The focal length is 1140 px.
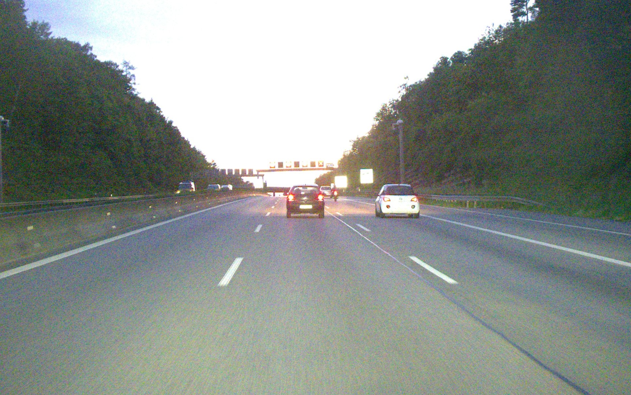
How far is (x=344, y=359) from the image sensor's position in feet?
31.9

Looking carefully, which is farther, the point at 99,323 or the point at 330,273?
the point at 330,273

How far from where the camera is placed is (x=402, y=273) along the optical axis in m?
18.7

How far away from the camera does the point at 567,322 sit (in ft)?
40.7

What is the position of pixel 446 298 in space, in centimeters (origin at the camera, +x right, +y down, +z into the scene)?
(172, 131, 1489)

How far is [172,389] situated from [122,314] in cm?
484

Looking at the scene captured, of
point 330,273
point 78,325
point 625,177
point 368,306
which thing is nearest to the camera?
point 78,325

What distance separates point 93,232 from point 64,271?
402 inches

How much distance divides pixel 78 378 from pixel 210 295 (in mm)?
6305

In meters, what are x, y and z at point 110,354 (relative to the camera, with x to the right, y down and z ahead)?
(-1.79, 1.36, 9.94)

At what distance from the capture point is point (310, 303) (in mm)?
14178

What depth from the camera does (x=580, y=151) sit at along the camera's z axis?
69.9m

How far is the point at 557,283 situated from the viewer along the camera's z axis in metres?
17.2

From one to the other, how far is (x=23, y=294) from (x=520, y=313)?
6546 mm

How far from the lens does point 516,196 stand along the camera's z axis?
68.0m

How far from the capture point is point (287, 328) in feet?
38.7

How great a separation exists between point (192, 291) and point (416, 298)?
310cm

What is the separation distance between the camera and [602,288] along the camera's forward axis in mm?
16398

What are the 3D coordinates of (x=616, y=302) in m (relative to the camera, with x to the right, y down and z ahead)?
(3.82, 1.32, 14.44)

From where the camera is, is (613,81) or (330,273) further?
(613,81)

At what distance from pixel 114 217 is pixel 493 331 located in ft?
76.0

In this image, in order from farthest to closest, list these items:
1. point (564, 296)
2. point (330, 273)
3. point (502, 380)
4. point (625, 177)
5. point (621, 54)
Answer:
1. point (621, 54)
2. point (625, 177)
3. point (330, 273)
4. point (564, 296)
5. point (502, 380)
